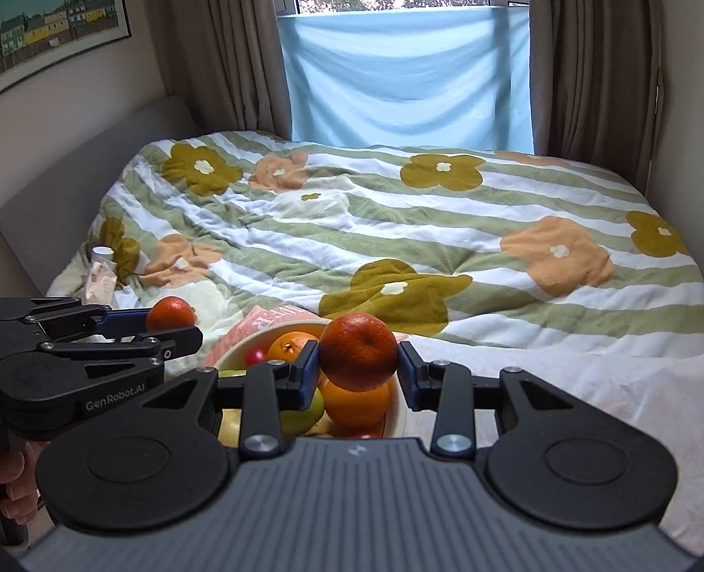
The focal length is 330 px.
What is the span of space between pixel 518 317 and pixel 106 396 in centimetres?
63.1

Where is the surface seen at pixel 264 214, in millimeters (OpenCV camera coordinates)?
(-285, -181, 984)

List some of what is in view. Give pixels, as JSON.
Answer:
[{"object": "pink magazine", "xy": [264, 319]}]

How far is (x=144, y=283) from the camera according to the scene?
0.793m

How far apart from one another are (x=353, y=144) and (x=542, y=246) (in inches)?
42.83

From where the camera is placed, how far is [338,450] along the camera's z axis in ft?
0.185

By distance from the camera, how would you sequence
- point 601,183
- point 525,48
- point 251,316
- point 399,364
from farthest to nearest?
point 525,48, point 601,183, point 251,316, point 399,364

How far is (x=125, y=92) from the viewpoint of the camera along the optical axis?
104.4cm

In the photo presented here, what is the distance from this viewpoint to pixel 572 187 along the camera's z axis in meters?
0.851

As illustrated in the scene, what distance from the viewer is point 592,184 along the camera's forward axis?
2.823 feet

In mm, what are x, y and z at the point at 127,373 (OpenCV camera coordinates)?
(-96, 43, 108)

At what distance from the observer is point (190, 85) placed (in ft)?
4.174

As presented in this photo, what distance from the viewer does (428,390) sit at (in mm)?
97

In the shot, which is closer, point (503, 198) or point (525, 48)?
point (503, 198)

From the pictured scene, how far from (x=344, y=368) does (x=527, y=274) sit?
2.025ft

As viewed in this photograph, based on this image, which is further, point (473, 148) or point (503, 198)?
point (473, 148)

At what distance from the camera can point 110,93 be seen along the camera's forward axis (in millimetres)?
969

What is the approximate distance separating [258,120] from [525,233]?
129.9 cm
